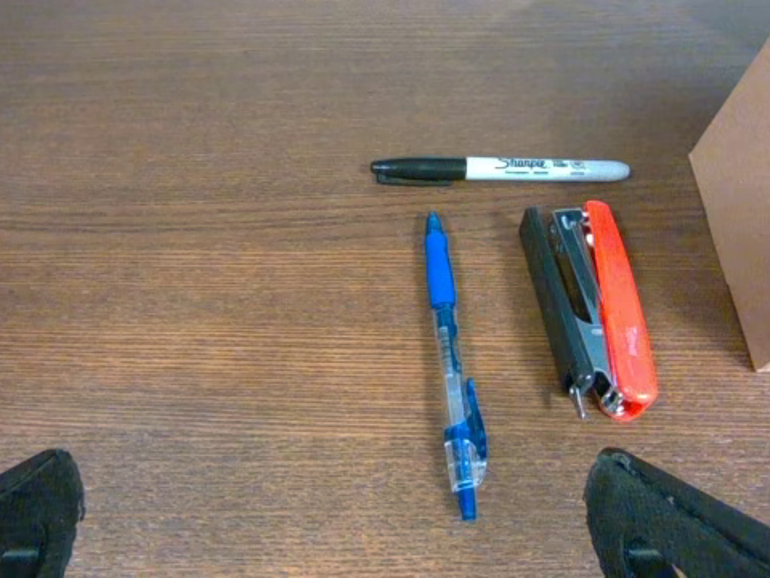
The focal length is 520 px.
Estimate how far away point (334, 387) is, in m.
0.222
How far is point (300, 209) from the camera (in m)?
0.279
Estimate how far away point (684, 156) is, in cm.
28.9
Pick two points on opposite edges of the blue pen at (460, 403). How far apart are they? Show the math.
True size ≈ 12.8 cm
Opposite edges: (443, 234), (473, 520)
Size in pixels = √((473 − 443)² + (520 − 234)²) = 288 px
